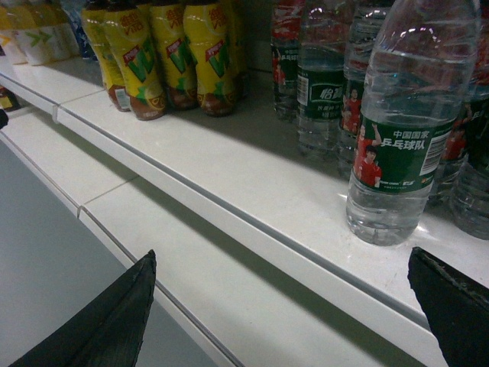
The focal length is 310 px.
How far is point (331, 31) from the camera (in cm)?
29.4
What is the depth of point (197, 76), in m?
0.495
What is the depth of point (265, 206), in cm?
33.3
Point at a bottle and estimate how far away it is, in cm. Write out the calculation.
Location: (405, 130)
Edge pixels: (361, 104), (450, 129)
Size in pixels = √((450 − 361)² + (129 − 104)²) = 92 px
Physical size ≈ 6.0 cm
Distance from the camera = focal length × physical size / size in pixels = 310 × 6.0 / 92 = 20.2 cm
